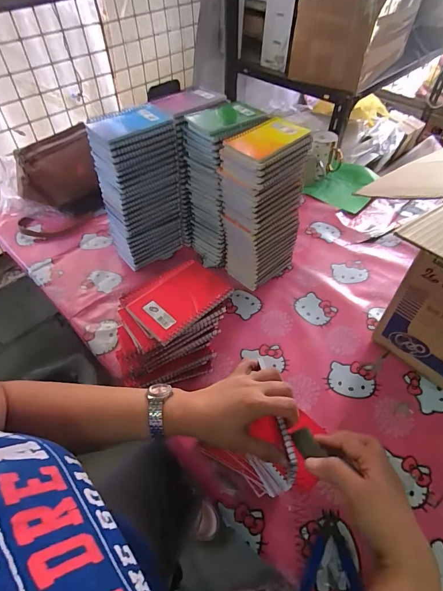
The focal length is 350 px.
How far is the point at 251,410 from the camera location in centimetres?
35.7

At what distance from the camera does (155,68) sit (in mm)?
1130

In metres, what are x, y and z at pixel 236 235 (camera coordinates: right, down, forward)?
(0.031, -0.114, 0.697)

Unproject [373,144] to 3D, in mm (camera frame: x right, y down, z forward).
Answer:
(545, -531, 1289)

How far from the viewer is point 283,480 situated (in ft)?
1.318

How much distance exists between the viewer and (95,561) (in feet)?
0.744

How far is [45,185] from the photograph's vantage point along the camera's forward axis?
2.962 ft

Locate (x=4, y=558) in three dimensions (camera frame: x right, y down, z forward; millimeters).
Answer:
(-130, 158, 194)

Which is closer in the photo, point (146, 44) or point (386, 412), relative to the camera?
point (386, 412)

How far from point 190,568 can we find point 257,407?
0.898 meters

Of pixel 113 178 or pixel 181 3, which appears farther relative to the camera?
pixel 181 3

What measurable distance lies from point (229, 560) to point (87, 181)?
3.673ft

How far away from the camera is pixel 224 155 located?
1.949 feet

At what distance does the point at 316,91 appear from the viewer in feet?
3.479

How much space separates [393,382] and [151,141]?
598 mm

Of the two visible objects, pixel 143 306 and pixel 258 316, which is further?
pixel 258 316

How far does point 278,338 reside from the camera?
0.658 meters

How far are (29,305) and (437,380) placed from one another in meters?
1.078

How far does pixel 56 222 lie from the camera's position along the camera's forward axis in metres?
0.917

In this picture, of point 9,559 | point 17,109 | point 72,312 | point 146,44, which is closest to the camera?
point 9,559

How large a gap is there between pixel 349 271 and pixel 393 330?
8.57 inches

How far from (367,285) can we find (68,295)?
64.6 centimetres

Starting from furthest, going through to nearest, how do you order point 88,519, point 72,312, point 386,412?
point 72,312
point 386,412
point 88,519
